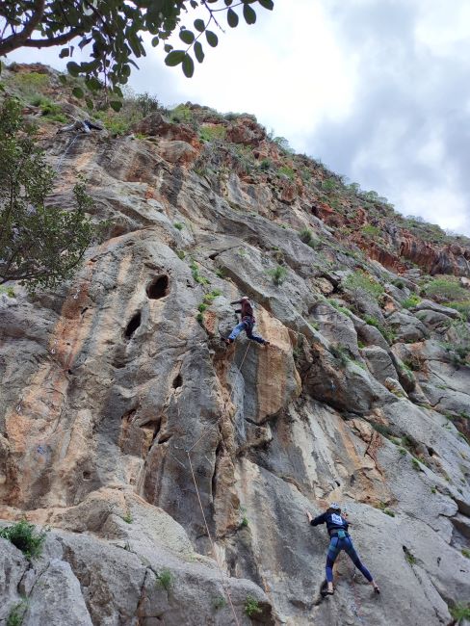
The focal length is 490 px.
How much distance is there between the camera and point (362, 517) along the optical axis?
44.2ft

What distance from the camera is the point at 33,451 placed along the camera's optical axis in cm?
1058

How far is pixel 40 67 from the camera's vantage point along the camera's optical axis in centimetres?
3891

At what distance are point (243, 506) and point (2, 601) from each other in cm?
706

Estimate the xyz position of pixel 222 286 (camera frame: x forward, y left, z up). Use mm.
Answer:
(18266, 448, 986)

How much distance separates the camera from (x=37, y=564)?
6238 mm

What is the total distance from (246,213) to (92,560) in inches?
883

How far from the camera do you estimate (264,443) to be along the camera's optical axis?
45.7 feet

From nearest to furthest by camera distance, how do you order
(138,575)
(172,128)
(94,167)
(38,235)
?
1. (138,575)
2. (38,235)
3. (94,167)
4. (172,128)

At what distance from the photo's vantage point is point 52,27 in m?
5.89

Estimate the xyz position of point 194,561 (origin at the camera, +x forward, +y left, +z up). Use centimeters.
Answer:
(880, 73, -446)

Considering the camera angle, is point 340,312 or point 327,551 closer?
point 327,551

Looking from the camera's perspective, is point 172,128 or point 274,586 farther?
point 172,128

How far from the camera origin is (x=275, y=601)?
34.6 feet

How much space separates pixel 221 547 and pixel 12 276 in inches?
303

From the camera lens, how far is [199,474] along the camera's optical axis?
449 inches

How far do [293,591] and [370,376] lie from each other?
10631mm

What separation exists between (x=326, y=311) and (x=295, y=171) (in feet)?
97.5

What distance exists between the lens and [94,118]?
2864cm

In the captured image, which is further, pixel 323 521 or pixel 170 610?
pixel 323 521

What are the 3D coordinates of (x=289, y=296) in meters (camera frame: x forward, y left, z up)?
(21.33, -2.37, 0.73)

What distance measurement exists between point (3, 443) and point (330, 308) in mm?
16359

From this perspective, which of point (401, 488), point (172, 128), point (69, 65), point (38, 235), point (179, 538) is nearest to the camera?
point (69, 65)
